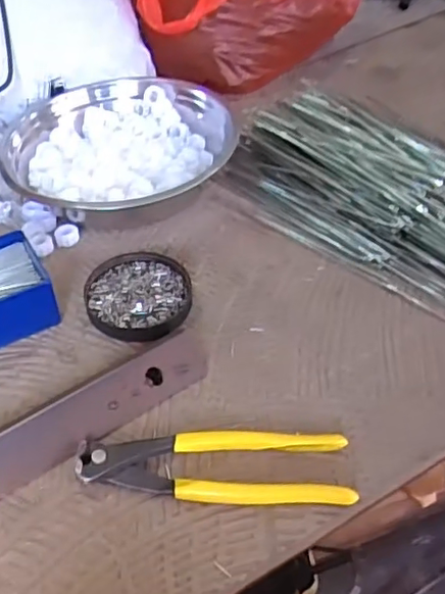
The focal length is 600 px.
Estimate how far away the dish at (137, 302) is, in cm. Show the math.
Edge pixels: (83, 297), (192, 297)
Real size parallel to the image plane ~ 9.0 cm
Size in pixels = 192 - 83 = 109 px
Distance = focal length * real size / size in pixels = 600 * 9.0 / 109 = 49.5 cm
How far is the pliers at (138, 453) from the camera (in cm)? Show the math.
Edge pixels: (79, 446), (346, 446)
Real size parallel to the image plane ~ 16.6 cm
Size in pixels = 346 - 79 = 267 px
Distance = focal length * real size / size in pixels = 600 * 16.6 / 267 = 37.3 cm
